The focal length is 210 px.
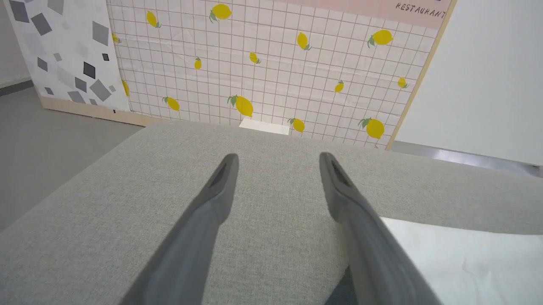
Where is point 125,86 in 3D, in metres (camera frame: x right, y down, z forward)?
(-0.689, -0.282, 0.972)

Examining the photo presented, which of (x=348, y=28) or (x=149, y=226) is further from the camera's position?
(x=348, y=28)

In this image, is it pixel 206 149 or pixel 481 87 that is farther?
pixel 481 87

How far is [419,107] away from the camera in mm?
1022

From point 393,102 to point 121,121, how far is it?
132.2 cm

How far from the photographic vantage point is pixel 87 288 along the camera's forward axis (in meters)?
0.17

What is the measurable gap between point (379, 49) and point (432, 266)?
77.5cm

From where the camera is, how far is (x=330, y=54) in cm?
79.5

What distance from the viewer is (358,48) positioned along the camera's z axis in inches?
30.40

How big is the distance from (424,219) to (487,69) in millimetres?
1098

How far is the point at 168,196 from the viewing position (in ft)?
0.86

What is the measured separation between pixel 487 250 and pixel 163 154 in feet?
1.50

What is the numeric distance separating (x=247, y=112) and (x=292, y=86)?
0.24 metres

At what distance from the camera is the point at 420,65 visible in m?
0.77

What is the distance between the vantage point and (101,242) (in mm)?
200

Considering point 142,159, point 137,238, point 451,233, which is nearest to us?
point 137,238

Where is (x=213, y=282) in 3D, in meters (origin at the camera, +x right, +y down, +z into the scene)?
(-0.050, 0.122, 0.181)

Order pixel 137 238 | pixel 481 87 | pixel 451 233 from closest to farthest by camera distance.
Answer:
pixel 137 238
pixel 451 233
pixel 481 87

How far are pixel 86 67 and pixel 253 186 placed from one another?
1141 millimetres

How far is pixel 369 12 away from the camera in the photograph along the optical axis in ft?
2.33

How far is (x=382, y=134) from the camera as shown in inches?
36.58

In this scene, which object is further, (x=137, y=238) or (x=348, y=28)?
(x=348, y=28)

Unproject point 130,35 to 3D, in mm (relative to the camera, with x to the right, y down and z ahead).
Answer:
(-582, -459, 843)
